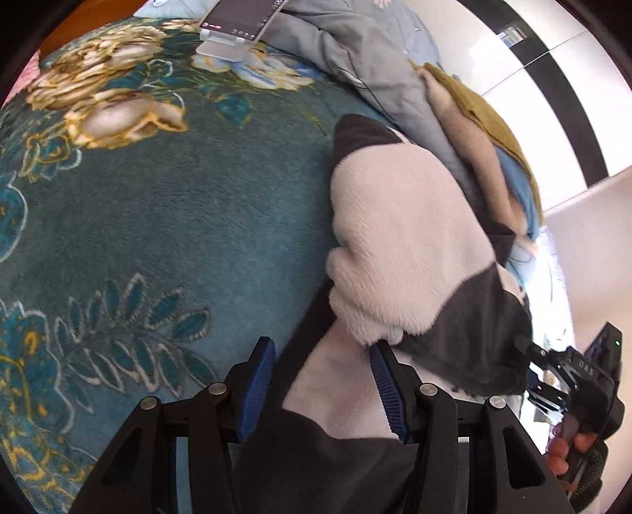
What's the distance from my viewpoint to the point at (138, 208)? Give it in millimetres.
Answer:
109 mm
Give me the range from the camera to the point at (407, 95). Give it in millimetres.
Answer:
247 mm
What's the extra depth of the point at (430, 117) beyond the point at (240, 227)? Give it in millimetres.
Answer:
121 mm
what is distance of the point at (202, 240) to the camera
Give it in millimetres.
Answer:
125 mm
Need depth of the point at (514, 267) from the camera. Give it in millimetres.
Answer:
377 mm
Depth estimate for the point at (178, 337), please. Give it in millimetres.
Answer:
104 mm
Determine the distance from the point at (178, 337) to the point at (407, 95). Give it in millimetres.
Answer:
365 mm
